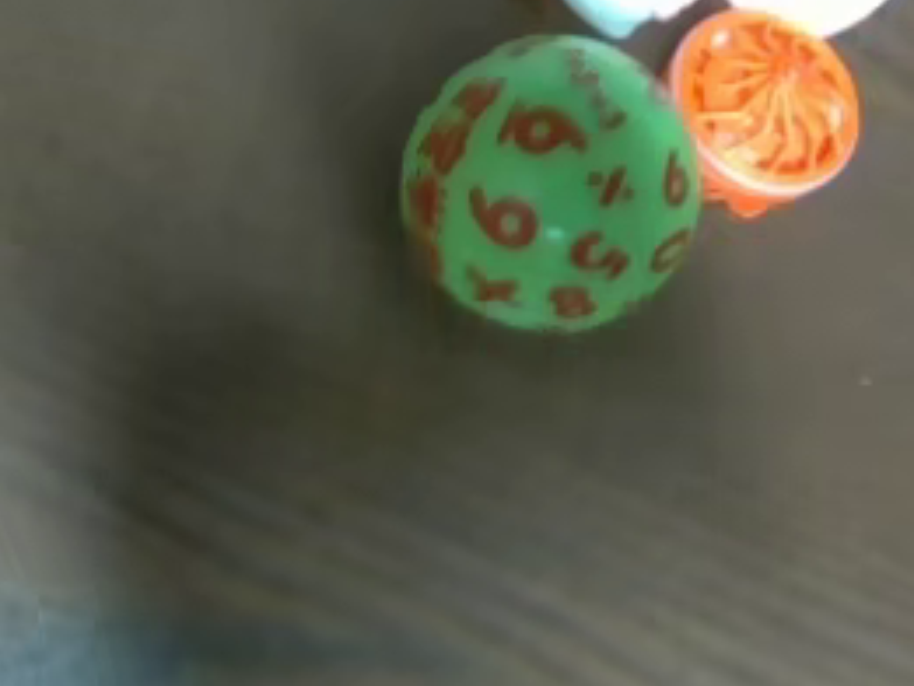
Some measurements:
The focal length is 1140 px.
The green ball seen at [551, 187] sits 0.228 meters from the camera.
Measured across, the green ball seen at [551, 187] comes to 0.061 meters.
